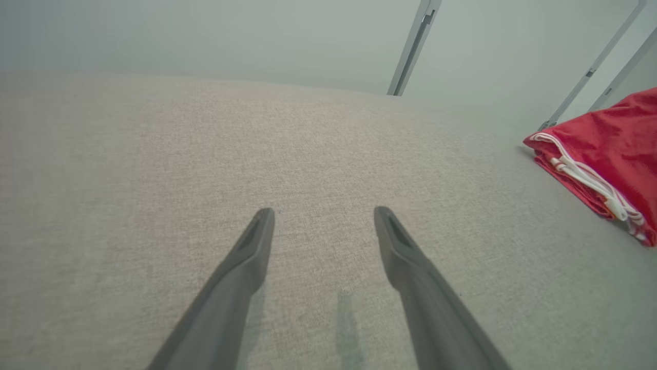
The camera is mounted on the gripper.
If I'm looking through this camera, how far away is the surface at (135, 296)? 4.6 inches
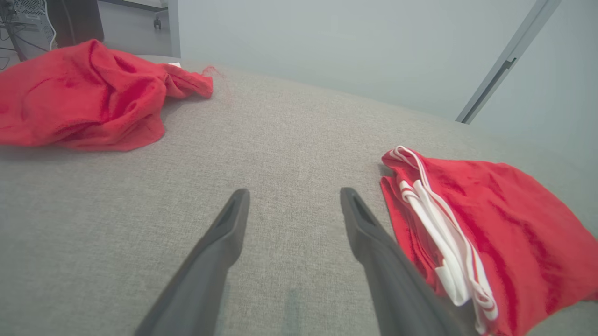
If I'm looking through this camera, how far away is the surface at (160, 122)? 9.0 inches
